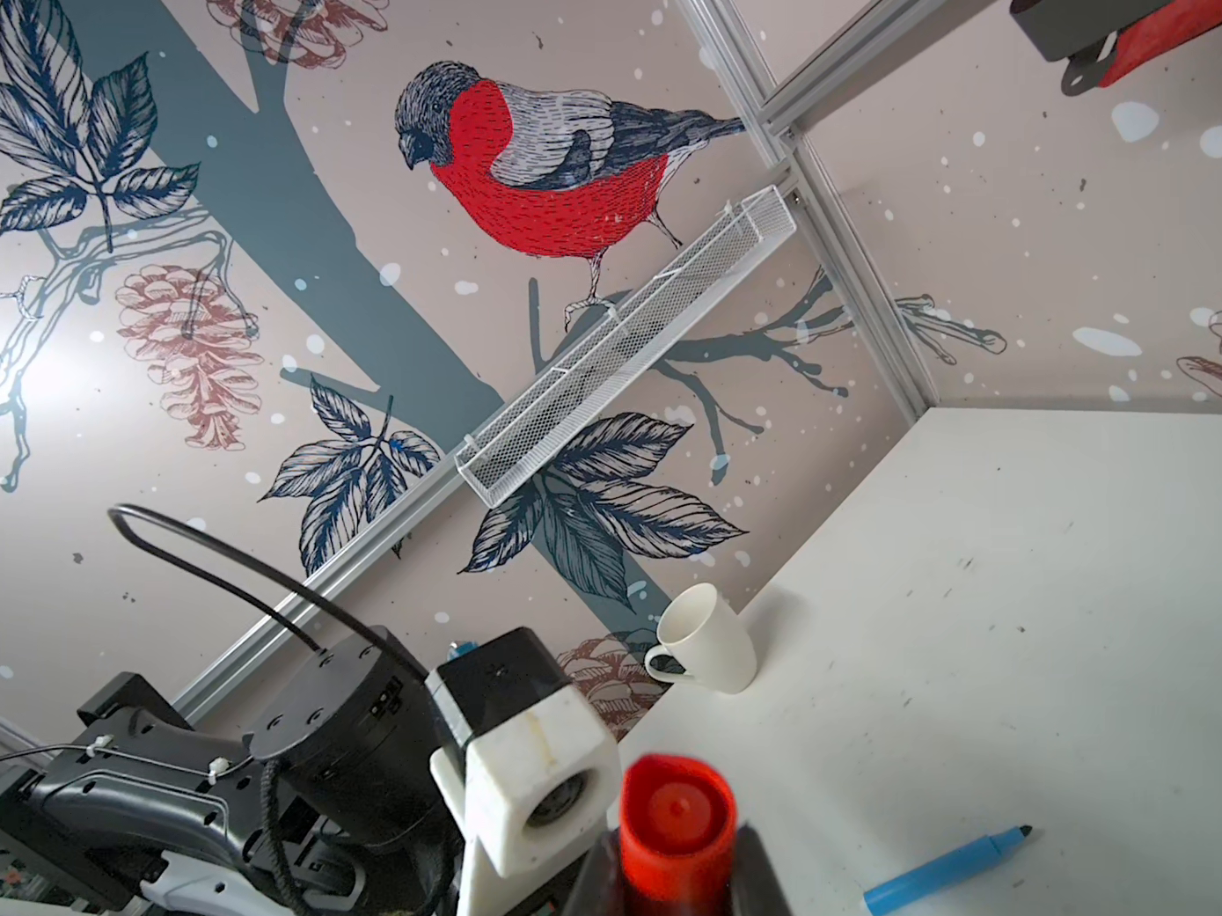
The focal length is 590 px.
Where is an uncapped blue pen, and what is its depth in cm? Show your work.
Pixel: (946, 874)
Endpoints: (867, 907), (1031, 832)
Size in pixels = sqrt((1031 - 867)^2 + (907 - 832)^2) = 180 px
Real size: about 11.7 cm
Depth = focal length * real size / size in pixels = 590 * 11.7 / 180 = 38.4 cm
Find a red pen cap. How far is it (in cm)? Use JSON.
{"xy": [676, 850], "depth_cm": 7.2}
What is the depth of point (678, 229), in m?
0.730
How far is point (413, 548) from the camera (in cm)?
68.5
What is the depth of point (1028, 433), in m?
0.663
